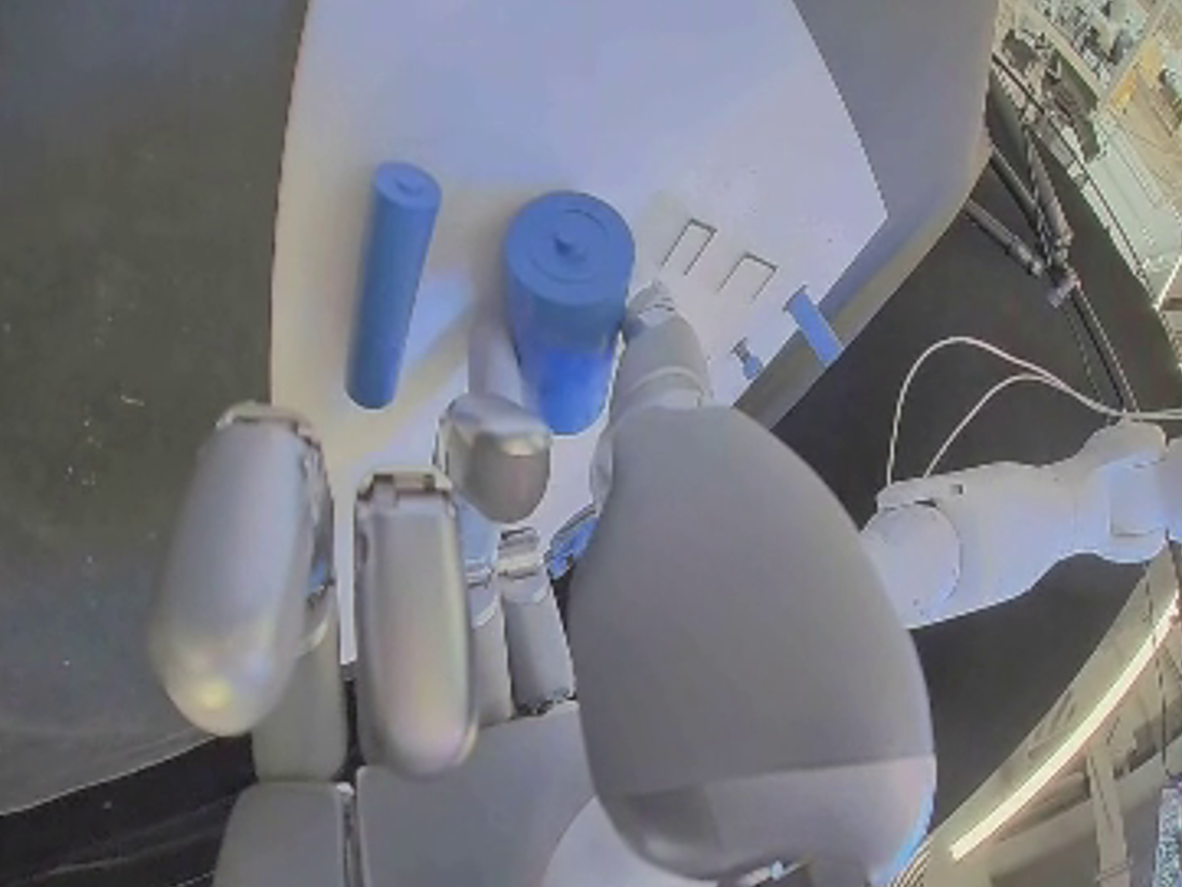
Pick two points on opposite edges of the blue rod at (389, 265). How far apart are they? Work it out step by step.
Real span ≈ 4.9 cm
Endpoints: (356, 405), (412, 169)
Apparent span = √((412 − 356)² + (405 − 169)²) = 243 px
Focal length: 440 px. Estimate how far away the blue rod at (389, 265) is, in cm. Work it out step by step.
Distance from the camera = focal length × real span ÷ apparent span = 440 × 4.9 ÷ 243 = 8.9 cm
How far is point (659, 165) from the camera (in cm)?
12.4
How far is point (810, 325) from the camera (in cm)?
25.5
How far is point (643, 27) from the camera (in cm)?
8.7
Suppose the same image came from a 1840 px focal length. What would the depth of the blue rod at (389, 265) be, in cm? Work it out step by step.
Distance from the camera = focal length × real span ÷ apparent span = 1840 × 4.9 ÷ 243 = 37.1 cm
